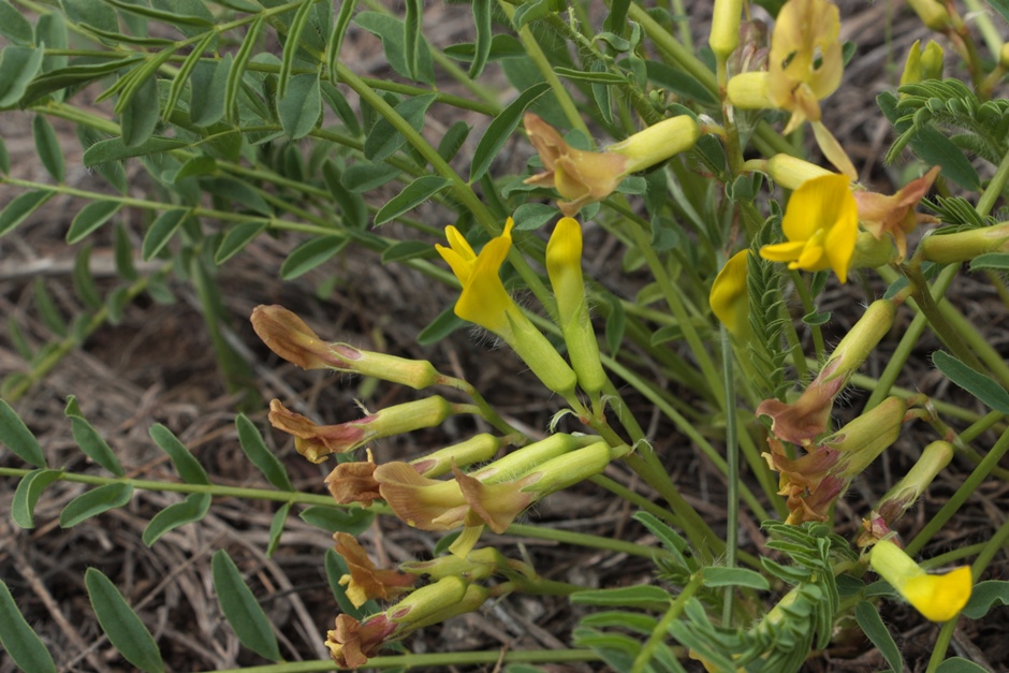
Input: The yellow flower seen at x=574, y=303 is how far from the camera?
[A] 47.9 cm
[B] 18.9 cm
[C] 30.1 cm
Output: B
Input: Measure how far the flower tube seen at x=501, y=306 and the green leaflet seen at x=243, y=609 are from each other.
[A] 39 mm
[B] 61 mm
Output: B
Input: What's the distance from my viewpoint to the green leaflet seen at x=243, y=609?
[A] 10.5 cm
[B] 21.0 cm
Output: B
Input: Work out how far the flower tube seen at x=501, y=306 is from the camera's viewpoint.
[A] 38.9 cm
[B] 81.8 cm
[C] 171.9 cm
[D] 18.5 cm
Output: D
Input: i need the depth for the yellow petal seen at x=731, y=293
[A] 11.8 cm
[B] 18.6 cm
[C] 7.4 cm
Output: B
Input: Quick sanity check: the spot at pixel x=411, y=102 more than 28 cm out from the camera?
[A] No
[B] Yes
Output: A
